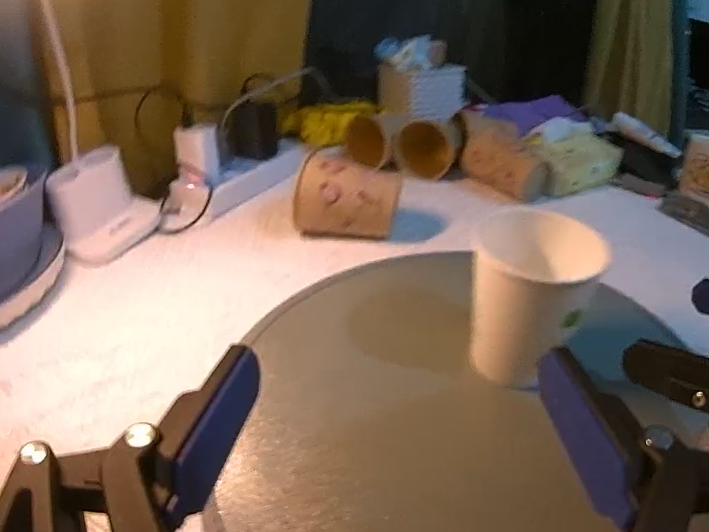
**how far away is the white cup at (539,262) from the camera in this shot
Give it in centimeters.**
23.5

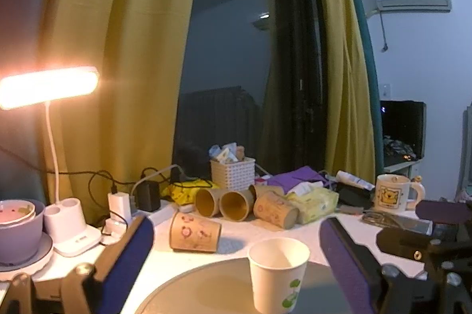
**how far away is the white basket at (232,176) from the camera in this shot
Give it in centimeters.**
65.1

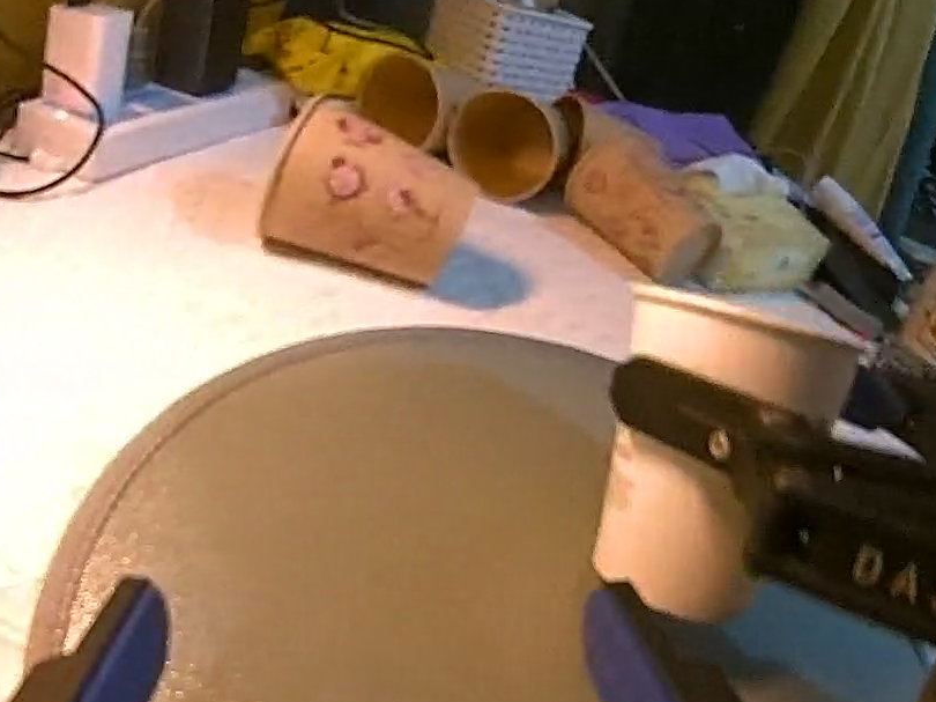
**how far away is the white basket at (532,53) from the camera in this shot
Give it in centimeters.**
48.0

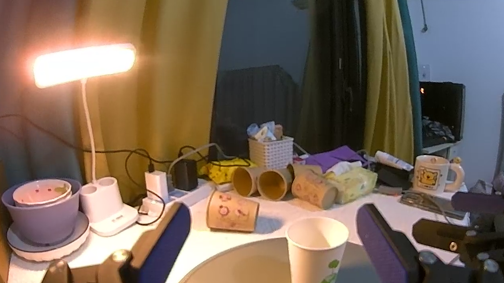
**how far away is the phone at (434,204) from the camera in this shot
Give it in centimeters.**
44.5

